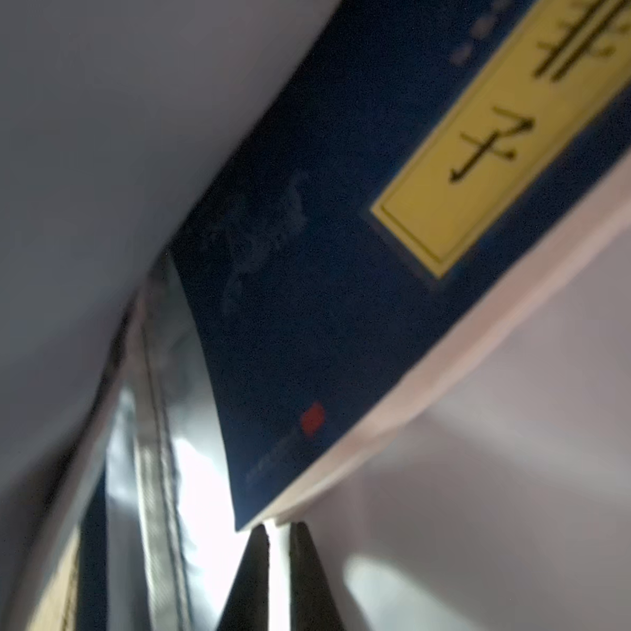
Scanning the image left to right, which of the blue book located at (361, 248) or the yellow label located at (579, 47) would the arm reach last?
the yellow label
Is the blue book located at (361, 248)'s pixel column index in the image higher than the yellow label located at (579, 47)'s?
no
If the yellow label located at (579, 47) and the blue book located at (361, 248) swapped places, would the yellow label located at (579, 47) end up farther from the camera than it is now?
yes
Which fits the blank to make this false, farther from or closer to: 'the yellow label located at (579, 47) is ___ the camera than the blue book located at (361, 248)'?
farther from
